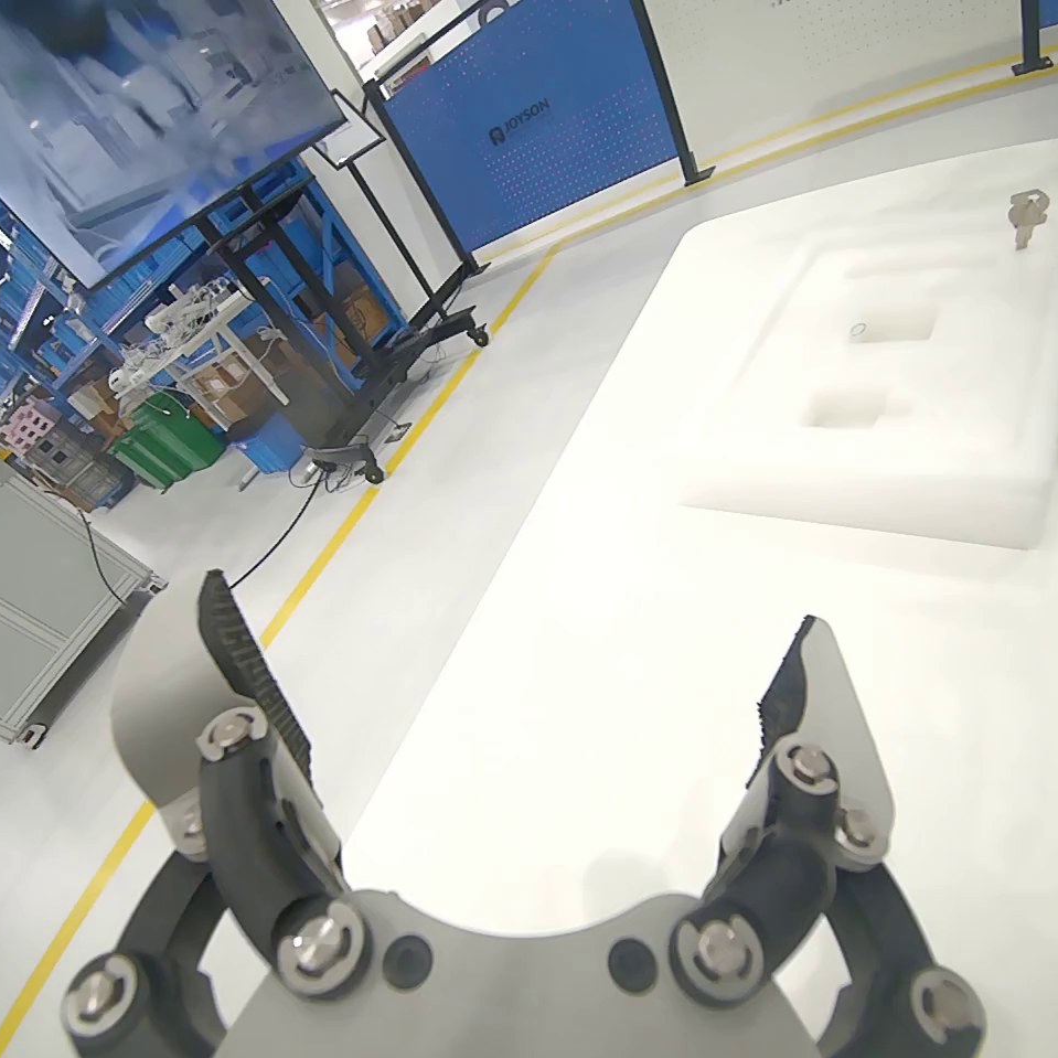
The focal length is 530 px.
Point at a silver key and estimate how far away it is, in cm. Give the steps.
Location: (1027, 207)
Edge pixels: (1022, 248), (1031, 190)
Apparent size = sqrt((1031 - 1022)^2 + (248 - 190)^2) = 59 px
Actual size: about 3.6 cm
Distance = focal length * actual size / apparent size = 530 * 3.6 / 59 = 32.3 cm
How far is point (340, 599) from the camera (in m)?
1.731
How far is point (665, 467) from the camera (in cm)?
37.6
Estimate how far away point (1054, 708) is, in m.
0.207
